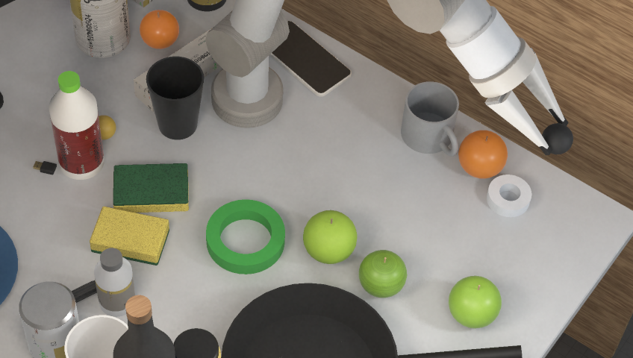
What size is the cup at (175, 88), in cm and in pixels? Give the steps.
True size ≈ 12.7 cm
Opposite edges: (175, 57), (175, 139)
Size in the image = 139 − 57 = 82 px
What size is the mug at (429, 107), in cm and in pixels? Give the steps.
True size ≈ 11.0 cm
Opposite edges: (429, 152), (430, 81)
Size in the image = √((430 − 429)² + (152 − 81)²) = 71 px
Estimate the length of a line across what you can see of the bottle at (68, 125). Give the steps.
True size ≈ 6.6 cm
Opposite edges: (52, 128), (98, 122)
Size in the image = √((98 − 52)² + (128 − 122)²) = 46 px
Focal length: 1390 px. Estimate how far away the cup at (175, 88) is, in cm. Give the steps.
Depth = focal length × true size ÷ size in the image = 1390 × 12.7 ÷ 82 = 215.3 cm
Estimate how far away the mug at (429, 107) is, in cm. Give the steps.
Depth = focal length × true size ÷ size in the image = 1390 × 11.0 ÷ 71 = 215.4 cm
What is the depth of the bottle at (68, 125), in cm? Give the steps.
Depth = focal length × true size ÷ size in the image = 1390 × 6.6 ÷ 46 = 199.4 cm
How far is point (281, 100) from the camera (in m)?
2.155
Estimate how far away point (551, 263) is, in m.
2.033
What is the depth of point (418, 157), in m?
2.136
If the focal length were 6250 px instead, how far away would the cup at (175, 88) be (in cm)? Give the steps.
Depth = focal length × true size ÷ size in the image = 6250 × 12.7 ÷ 82 = 968.0 cm
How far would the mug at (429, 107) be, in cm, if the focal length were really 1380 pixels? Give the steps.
Depth = focal length × true size ÷ size in the image = 1380 × 11.0 ÷ 71 = 213.8 cm
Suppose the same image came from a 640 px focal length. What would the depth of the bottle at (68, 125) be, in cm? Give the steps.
Depth = focal length × true size ÷ size in the image = 640 × 6.6 ÷ 46 = 91.8 cm
